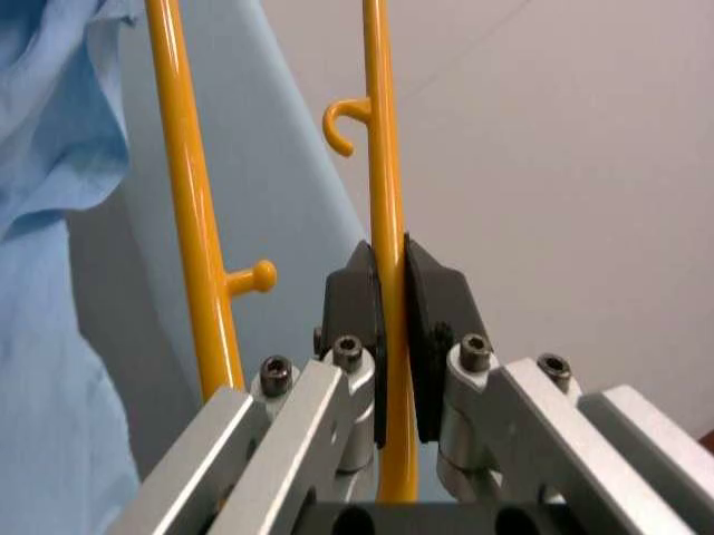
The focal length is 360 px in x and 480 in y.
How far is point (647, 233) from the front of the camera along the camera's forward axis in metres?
0.680

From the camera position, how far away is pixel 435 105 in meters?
0.753

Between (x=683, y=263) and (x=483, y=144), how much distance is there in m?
0.402

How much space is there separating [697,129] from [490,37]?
413mm

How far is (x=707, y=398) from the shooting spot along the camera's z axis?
635 millimetres

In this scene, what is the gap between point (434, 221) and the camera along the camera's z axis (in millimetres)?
720

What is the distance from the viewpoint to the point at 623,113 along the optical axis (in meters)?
0.711

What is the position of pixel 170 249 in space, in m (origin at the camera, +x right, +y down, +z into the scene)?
(-0.329, -0.029, 0.645)

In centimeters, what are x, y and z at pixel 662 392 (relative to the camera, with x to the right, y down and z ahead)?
(55.1, 16.4, 63.9)

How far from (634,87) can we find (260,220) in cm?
75.8

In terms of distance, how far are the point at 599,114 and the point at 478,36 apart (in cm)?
27.1

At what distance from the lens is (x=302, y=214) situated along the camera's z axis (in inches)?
26.04

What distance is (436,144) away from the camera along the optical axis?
2.433ft

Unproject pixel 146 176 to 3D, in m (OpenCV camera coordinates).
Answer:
(-0.379, -0.129, 0.658)

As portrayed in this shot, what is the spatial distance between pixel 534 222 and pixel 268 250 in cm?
50.9

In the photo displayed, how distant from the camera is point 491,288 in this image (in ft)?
2.255

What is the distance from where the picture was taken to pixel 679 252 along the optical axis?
671 millimetres

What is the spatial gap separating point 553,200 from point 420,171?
0.863 ft
